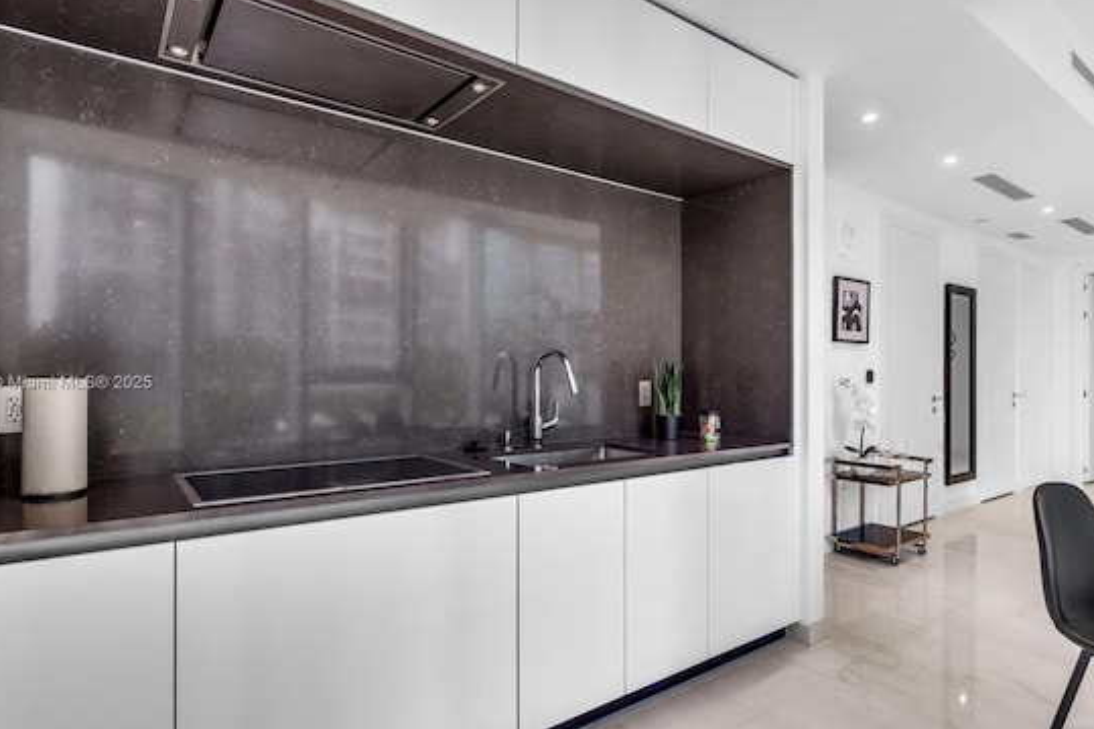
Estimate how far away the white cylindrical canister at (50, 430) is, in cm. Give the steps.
Endpoints: (55, 377), (54, 498)
Real size ≈ 27.3 cm
Size in the image = √((55 − 54)² + (498 − 377)²) = 121 px
Focal length ≈ 620 px
Depth = focal length × real size ÷ size in the image = 620 × 27.3 ÷ 121 = 139.9 cm
